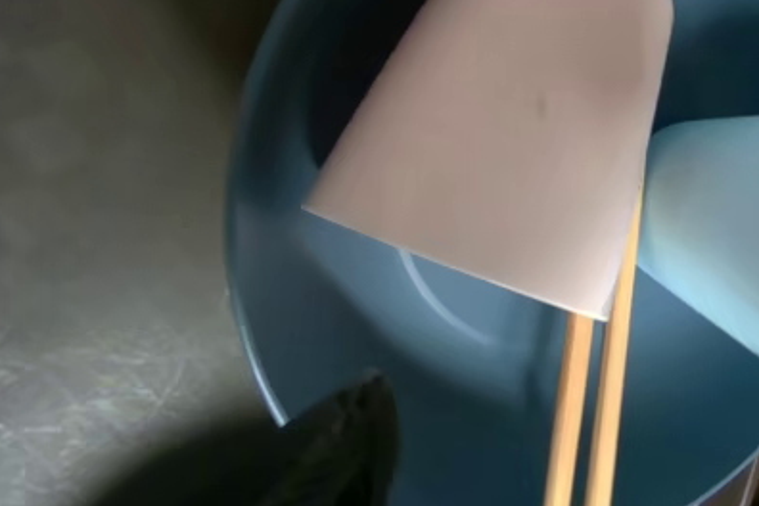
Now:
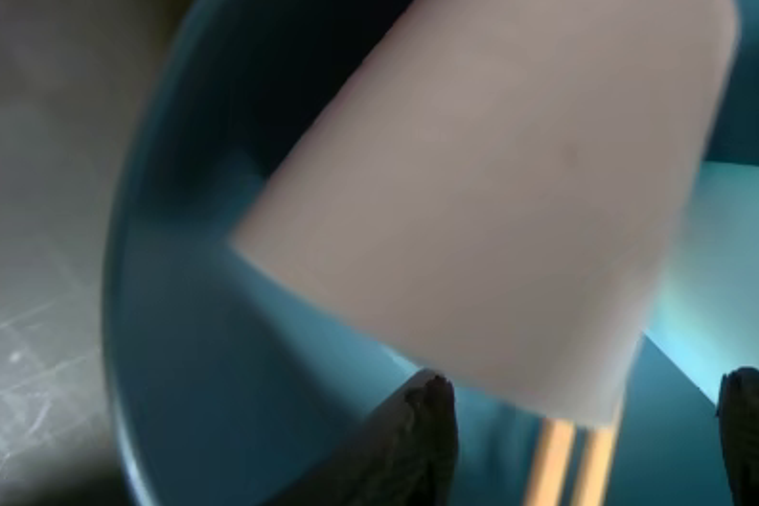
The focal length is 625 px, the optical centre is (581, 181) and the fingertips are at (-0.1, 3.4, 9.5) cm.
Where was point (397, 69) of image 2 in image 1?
[407, 69]
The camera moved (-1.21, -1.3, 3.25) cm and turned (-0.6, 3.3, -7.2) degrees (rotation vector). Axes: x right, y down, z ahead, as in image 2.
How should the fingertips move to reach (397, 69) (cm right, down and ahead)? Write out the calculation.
Same point in image 1: (407, 69)
Lens distortion: small
Without the rotation = (407, 69) rotated by (0.6, -3.3, 7.2) degrees = (383, 37)
Disparity in y = 37 - 69 = -32 px
Pixels from centre = 37 - 181 = -144 px
Depth = (focal length · move down - pixels from centre · move ahead) / disparity = (625 · (-1.3) - (-144) · 3.25) / (-32) = (-812.5 - (-468)) / (-32) = -344.5 / (-32) = 10.8 cm
Right of the camera = (x - centre x) · depth / focal length = (397 - 581) · 10.8 / 625 = -3.2 cm
Down from the camera = (y - centre y) · depth / focal length = (69 - 181) · 10.8 / 625 = -1.9 cm
Offset = (right, down, depth) - fingertips = (-3.2, -1.9, 10.8) - (-0.1, 3.4, 9.5) = (-3.1, -5.3, 1.3) cm
Between the fingers? no
